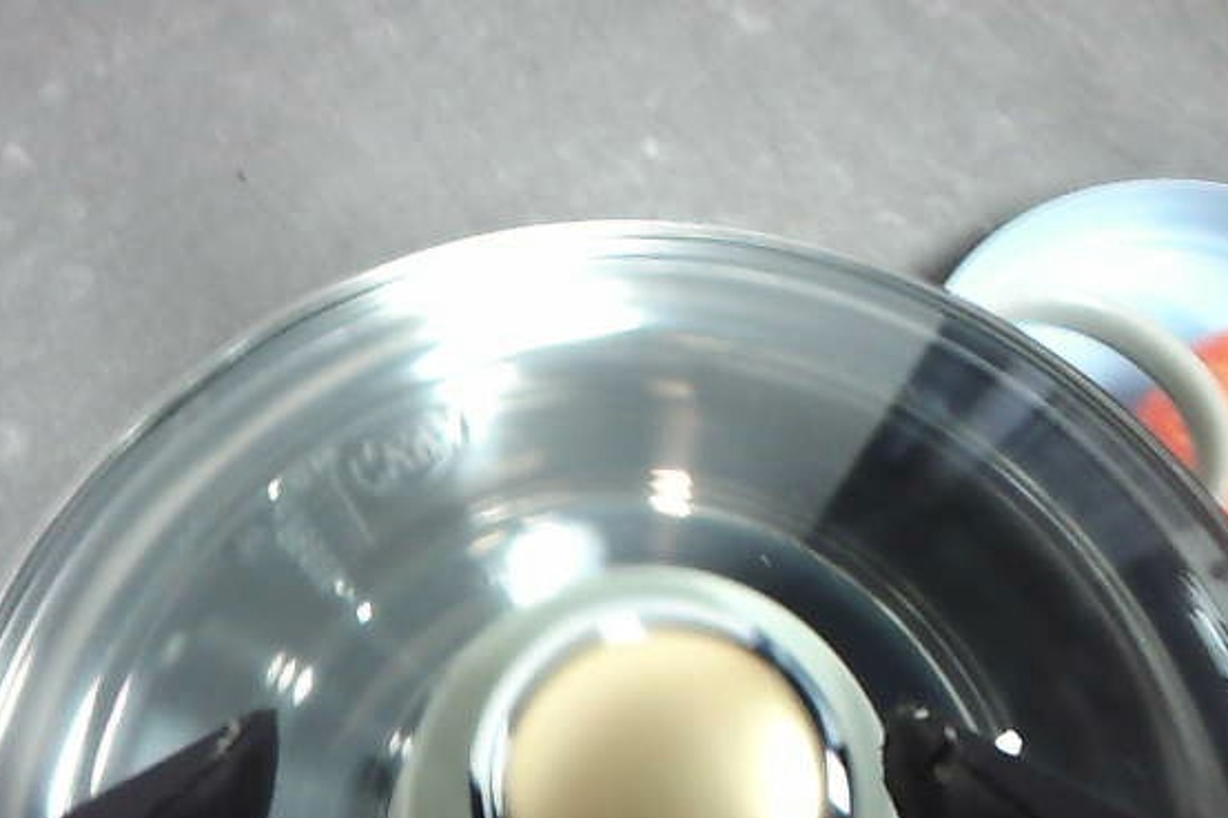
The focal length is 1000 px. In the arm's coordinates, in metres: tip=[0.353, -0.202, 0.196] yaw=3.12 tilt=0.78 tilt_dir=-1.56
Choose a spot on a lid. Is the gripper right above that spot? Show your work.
Lid: pixel (522, 453)
Spot straight below the gripper: (586, 737)
Gap right in the image ≈ -0.018 m
Gap up in the image ≈ 0.083 m
Image right, in the arm's axes = (cos(yaw), sin(yaw)) = (cos(3.12), sin(3.12)) = (-1.000, 0.022)
Image up, in the arm's axes = (-sin(yaw), cos(yaw)) = (-0.022, -1.000)
Move = gap right × image right + gap up × image up = -0.018 × (-1.000, 0.022) + 0.083 × (-0.022, -1.000) = (0.016, -0.083) m
Goal = tip + move = (0.353, -0.202) + (0.016, -0.083) = (0.369, -0.285) m
Length of the move = √(0.016² + (-0.083)²) = 0.085 m
Lined up (within 0.02 m)? 0.085 ≥ 0.02, so no
